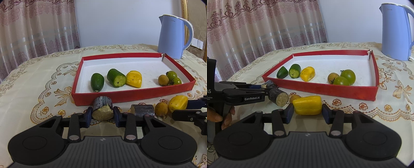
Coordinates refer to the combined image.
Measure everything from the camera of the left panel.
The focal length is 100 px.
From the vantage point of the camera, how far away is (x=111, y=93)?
16.7cm

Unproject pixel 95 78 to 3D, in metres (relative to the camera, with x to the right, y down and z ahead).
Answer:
(-0.015, -0.015, 0.207)

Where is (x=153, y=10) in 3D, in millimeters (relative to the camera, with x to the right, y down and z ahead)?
(534, -793, 675)

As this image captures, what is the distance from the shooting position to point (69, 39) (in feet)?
3.558

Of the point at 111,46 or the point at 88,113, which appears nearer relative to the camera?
the point at 88,113

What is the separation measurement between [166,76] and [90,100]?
0.197m

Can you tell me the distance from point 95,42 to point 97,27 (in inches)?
7.71

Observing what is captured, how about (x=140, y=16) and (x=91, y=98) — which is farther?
(x=140, y=16)

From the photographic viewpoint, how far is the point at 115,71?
0.726 feet

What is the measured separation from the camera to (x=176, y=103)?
0.434ft

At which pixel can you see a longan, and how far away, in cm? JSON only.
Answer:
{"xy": [161, 109], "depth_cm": 14.3}

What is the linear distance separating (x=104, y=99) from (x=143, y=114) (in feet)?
0.217

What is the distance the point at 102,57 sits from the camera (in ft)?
1.047

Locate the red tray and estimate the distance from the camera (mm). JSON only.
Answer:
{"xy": [129, 96], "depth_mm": 176}

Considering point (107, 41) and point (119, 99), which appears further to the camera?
point (107, 41)

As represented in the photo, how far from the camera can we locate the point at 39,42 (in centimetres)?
70.9

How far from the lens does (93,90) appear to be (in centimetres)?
20.6

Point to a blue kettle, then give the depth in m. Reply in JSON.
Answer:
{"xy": [172, 38], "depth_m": 0.347}

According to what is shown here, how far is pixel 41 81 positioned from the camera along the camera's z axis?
0.914 feet

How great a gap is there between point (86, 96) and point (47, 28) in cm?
94.8
